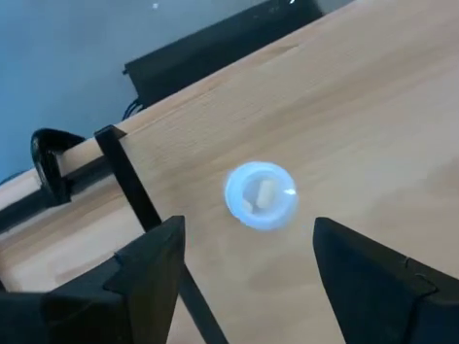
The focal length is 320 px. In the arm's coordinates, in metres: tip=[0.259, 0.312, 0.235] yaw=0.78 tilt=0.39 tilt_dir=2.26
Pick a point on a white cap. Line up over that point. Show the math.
White cap: at (260, 188)
Spot straight below the gripper: (237, 213)
Gap right in the image ≈ 0.015 m
Gap up in the image ≈ 0.016 m
Image right, in the arm's axes = (cos(yaw), sin(yaw)) = (cos(0.78), sin(0.78)) = (0.711, 0.703)
Image up, in the arm's axes = (-sin(yaw), cos(yaw)) = (-0.703, 0.711)
Move = gap right × image right + gap up × image up = 0.015 × (0.711, 0.703) + 0.016 × (-0.703, 0.711) = (-0.001, 0.022) m
Target = tip + move = (0.259, 0.312) + (-0.001, 0.022) = (0.258, 0.334) m
Distance to move = √((-0.001)² + 0.022²) = 0.022 m
Lined up before the move (within 0.02 m)? 0.022 ≥ 0.02, so no
